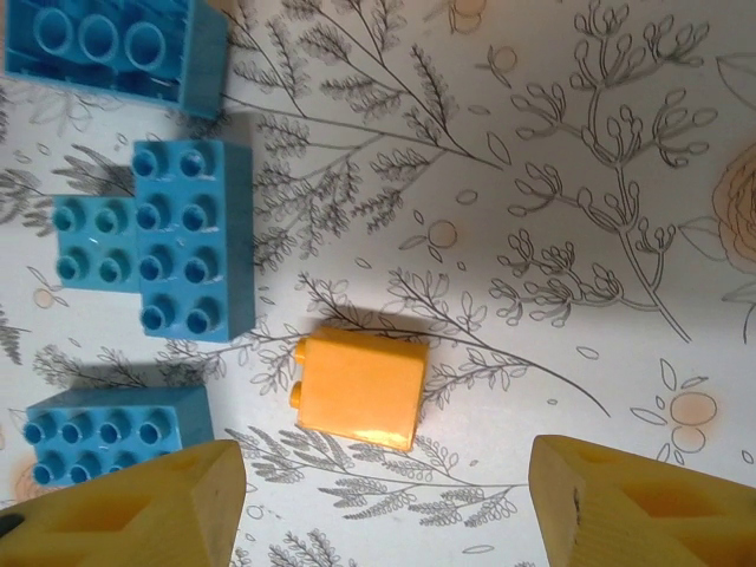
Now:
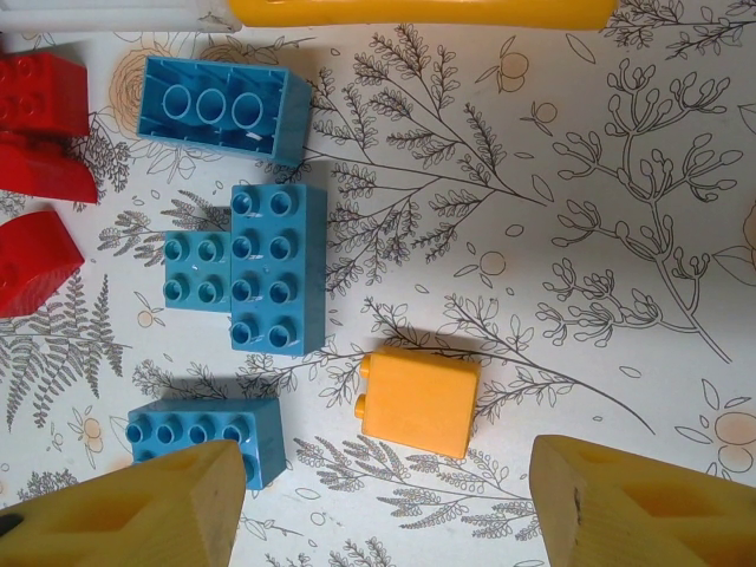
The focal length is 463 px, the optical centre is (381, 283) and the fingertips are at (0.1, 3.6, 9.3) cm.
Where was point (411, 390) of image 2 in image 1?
[352, 378]
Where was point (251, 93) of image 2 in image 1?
[148, 24]
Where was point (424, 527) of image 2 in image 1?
[369, 517]
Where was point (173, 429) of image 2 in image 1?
[79, 427]
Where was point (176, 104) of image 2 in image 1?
[53, 34]
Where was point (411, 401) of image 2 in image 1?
[352, 390]
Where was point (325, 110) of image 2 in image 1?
[246, 49]
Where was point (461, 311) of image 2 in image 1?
[407, 288]
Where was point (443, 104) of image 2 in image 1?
[386, 46]
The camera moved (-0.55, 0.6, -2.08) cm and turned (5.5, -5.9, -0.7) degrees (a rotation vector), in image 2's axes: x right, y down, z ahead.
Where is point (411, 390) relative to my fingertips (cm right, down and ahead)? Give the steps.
Match in image 1: (352, 378)
Lens distortion: small
Without the rotation = (352, 378) rotated by (-5.5, 5.9, 0.7) degrees = (398, 425)
Disparity in y = 425 - 390 = 35 px
Pixels from centre = 425 - 283 = 142 px
Depth = (focal length · move down - pixels from centre · move ahead) / disparity = (463 · 0.6 - 142 · (-2.08)) / 35 = (277.8 - (-295.36)) / 35 = 573.16 / 35 = 16.4 cm
Right of the camera = (x - centre x) · depth / focal length = (411 - 381) · 16.4 / 463 = 1.1 cm
Down from the camera = (y - centre y) · depth / focal length = (390 - 283) · 16.4 / 463 = 3.8 cm
Offset = (right, down, depth) - fingertips = (1.1, 3.8, 16.4) - (0.1, 3.6, 9.3) = (1.0, 0.2, 7.1) cm
Is that point where the fingertips would close? no
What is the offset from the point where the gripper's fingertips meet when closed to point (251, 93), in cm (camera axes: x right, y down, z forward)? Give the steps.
Match in image 1: (148, 24)
Lens distortion: small
Without the rotation = (148, 24) rotated by (-5.5, 5.9, 0.7) degrees = (217, 87)
Disparity in x = 217 - 251 = -34 px
Pixels from centre = 217 - 381 = -164 px
Depth = (focal length · move right - pixels from centre · move ahead) / disparity = (463 · (-0.55) - (-164) · (-2.08)) / (-34) = (-254.65 - 341.12) / (-34) = -595.77 / (-34) = 17.5 cm
Right of the camera = (x - centre x) · depth / focal length = (251 - 381) · 17.5 / 463 = -4.9 cm
Down from the camera = (y - centre y) · depth / focal length = (93 - 283) · 17.5 / 463 = -7.2 cm
Offset = (right, down, depth) - fingertips = (-4.9, -7.2, 17.5) - (0.1, 3.6, 9.3) = (-5.0, -10.8, 8.2) cm
Is that point where the fingertips would close? no
